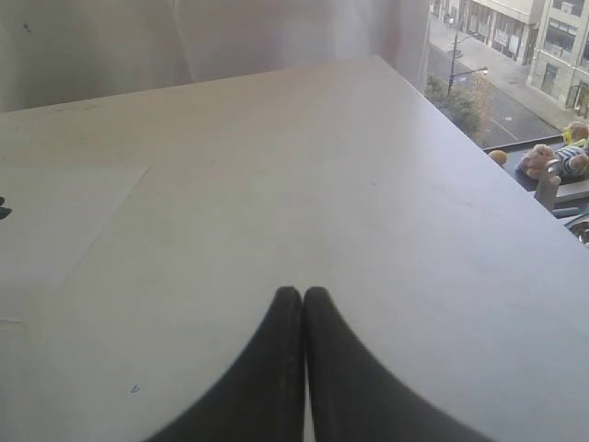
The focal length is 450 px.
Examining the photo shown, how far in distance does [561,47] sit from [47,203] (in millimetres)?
2287

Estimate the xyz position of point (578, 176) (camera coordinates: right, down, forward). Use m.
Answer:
(0.834, -0.074, 1.339)

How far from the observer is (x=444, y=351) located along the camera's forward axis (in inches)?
11.11

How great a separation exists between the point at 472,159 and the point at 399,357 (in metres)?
0.25

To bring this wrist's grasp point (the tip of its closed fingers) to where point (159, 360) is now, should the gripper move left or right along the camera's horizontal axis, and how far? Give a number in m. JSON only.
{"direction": "left", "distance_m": 0.088}

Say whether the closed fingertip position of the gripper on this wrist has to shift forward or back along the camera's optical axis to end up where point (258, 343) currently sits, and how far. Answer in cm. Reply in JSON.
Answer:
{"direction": "back", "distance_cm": 3.0}

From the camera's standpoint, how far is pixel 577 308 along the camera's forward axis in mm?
300

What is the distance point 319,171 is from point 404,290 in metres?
0.17

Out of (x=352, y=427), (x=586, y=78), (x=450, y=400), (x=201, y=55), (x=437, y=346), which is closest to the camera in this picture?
(x=352, y=427)

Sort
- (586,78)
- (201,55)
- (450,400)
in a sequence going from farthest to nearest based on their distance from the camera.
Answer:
(586,78) > (201,55) > (450,400)

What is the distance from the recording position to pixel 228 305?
0.33m

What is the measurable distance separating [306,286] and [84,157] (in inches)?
13.40

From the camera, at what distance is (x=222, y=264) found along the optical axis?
363 millimetres

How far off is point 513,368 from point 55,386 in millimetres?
280

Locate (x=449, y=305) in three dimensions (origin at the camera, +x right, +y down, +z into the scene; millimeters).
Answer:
(106, 70, 311)

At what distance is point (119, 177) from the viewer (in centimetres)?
48.9

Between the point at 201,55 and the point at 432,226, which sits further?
the point at 201,55

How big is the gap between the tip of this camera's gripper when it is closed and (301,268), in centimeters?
23.3

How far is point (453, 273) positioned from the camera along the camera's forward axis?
1.094 feet

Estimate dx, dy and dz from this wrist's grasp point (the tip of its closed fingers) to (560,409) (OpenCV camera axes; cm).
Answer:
(14.3, 7.9, 12.7)

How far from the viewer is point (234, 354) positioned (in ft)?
0.97

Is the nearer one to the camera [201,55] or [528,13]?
[201,55]

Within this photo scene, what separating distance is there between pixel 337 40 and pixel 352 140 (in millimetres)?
342

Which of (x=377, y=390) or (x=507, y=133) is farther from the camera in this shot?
(x=507, y=133)

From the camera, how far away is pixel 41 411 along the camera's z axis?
0.903 ft

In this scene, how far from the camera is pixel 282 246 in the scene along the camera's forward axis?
0.38 metres

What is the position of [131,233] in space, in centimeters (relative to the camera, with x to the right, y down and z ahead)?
(-14.5, 2.8, 40.7)
